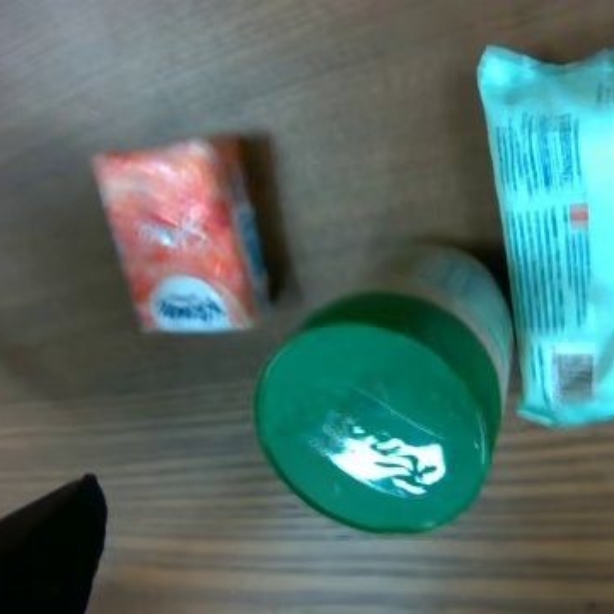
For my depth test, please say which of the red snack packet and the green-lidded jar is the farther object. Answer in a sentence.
Of the red snack packet and the green-lidded jar, the more distant from the viewpoint is the red snack packet.
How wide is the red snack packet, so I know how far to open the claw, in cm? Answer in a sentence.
The red snack packet has a width of 5.6 cm.
